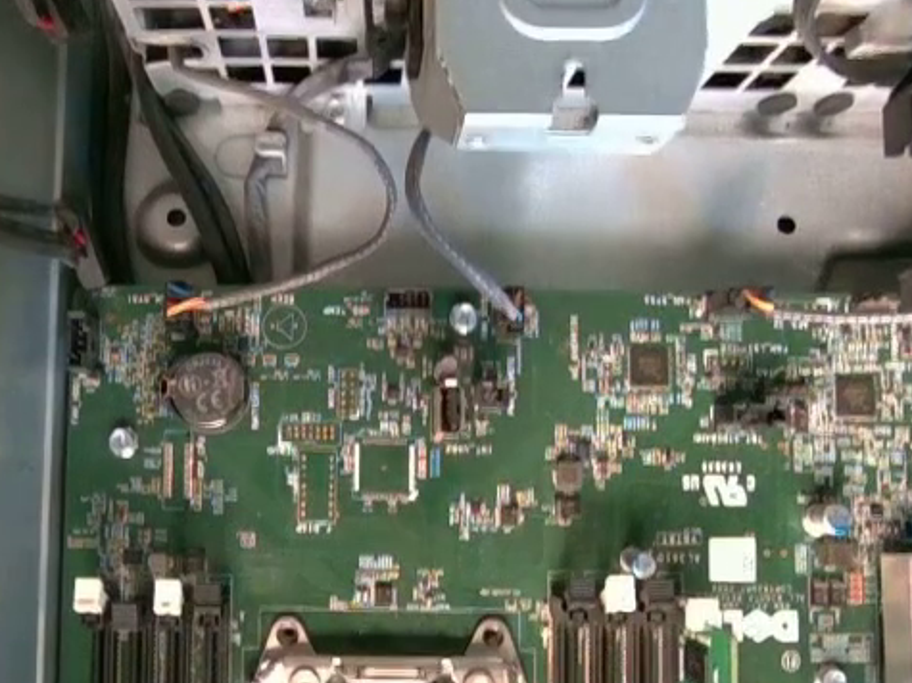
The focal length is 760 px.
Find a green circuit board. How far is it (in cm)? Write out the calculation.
Position in the image: (402, 480)
Endpoints: (64, 575), (878, 592)
Size in the image = sqrt((878 - 64)^2 + (592 - 575)^2) = 814 px
Physical size ≈ 22.5 cm
Distance from the camera = focal length * physical size / size in the image = 760 * 22.5 / 814 = 21.0 cm
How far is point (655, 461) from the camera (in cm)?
21.0
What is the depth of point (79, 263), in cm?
20.1
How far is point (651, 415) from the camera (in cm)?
21.1
